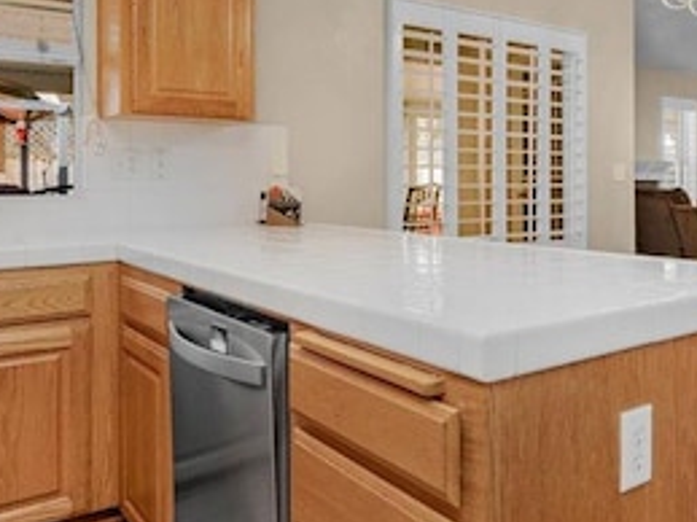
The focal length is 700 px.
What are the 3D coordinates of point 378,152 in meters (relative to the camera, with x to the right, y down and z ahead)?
(0.17, -0.59, 3.65)

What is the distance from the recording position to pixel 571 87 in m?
4.45

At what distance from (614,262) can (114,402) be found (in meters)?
1.70

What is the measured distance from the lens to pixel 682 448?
1.17 meters

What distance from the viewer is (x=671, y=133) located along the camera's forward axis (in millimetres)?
8341

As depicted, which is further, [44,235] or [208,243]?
[44,235]

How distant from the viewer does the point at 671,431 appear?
1.15 metres

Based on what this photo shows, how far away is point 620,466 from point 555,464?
144 mm

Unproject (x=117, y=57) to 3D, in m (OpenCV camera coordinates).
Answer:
(-0.86, -0.79, 2.71)

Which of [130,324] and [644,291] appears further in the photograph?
[130,324]

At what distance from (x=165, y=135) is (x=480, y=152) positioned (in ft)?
5.82

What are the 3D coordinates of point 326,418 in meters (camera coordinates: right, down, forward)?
(-0.03, 0.26, 1.26)

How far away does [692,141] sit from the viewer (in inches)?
338

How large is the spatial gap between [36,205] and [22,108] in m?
0.38

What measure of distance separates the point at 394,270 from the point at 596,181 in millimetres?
3530

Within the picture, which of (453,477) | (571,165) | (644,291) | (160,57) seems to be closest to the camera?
(453,477)

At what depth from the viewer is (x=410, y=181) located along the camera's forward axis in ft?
12.4

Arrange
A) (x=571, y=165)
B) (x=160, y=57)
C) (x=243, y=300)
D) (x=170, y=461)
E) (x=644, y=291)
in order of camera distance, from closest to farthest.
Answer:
(x=644, y=291)
(x=243, y=300)
(x=170, y=461)
(x=160, y=57)
(x=571, y=165)

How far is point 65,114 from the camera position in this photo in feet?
9.56

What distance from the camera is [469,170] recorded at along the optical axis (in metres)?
3.96

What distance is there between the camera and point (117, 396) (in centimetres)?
249

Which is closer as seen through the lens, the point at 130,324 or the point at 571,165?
the point at 130,324

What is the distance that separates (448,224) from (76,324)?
206 centimetres
